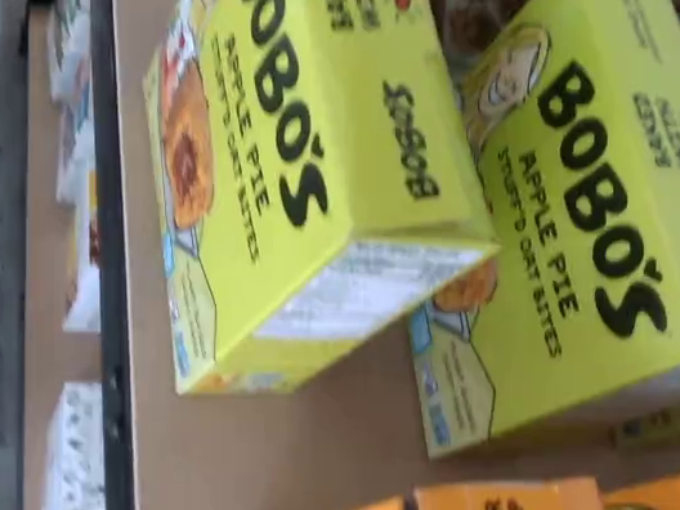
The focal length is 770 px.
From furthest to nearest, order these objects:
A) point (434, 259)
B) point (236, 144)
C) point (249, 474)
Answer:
point (249, 474) → point (236, 144) → point (434, 259)

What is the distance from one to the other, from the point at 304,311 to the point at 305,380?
0.341 ft

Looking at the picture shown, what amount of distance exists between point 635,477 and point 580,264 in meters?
0.161

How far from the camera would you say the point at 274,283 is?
230 mm

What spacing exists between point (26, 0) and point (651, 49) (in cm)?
105.8

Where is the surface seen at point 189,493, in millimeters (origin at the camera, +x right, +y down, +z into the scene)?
(-57, 90, 296)

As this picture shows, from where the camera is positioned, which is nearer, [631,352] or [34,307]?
[631,352]

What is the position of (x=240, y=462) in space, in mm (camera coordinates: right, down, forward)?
(-39, 82, 308)

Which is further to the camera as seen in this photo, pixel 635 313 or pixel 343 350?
pixel 343 350

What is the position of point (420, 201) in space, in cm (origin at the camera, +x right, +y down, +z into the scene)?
(2.1, -1.4, 20.0)

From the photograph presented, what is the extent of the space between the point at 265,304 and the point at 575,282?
109 millimetres

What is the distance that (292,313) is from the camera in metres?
0.238

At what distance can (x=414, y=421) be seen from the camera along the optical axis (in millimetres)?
346

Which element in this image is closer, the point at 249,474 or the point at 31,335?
the point at 249,474

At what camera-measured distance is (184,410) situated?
30.9 cm

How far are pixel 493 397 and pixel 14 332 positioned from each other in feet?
2.727

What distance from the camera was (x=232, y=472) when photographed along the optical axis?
30.6cm

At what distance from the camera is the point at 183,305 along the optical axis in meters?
0.297

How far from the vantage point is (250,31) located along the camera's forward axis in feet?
0.810

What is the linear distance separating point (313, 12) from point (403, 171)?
0.054 m

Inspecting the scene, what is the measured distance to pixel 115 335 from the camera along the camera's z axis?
336 millimetres

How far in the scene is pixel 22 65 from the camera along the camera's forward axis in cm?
116.3

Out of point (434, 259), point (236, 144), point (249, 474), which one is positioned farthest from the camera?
point (249, 474)
